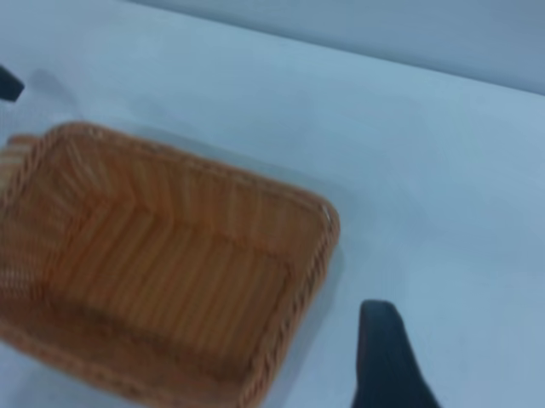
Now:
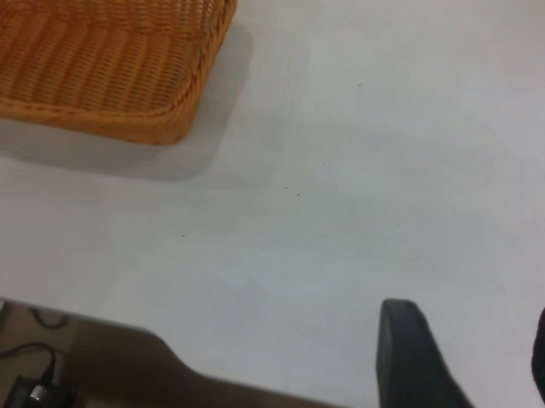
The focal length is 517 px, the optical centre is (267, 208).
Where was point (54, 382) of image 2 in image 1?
out of view
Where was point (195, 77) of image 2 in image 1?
[268, 366]
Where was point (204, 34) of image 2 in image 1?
[291, 256]
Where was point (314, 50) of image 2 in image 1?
[414, 285]
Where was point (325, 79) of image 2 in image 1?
[424, 328]
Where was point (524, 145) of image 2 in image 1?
out of view
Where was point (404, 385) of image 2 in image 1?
on the gripper
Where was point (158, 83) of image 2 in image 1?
[234, 310]
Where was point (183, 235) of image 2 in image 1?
out of view
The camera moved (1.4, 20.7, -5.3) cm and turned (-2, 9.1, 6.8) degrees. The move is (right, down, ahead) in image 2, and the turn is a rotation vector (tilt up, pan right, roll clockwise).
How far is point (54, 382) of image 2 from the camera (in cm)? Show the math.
In image 1: out of view, so can't triangulate
Depth ≈ 120.4 cm
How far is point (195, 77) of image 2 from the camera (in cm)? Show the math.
In image 1: (268, 366)
Lens distortion: small
Without the rotation = (268, 366) rotated by (2, -9.1, -6.8) degrees = (204, 352)
Shift in y = 352 − 77 = 275 px
Pixels from centre = 352 − 208 = 144 px
Depth = (focal length × move down − pixels from centre × move ahead) ÷ shift = (517 × 20.7 − 144 × (-5.3)) ÷ 275 = (10701.9 − (-763.2)) ÷ 275 = 11465.1 ÷ 275 = 41.7 cm
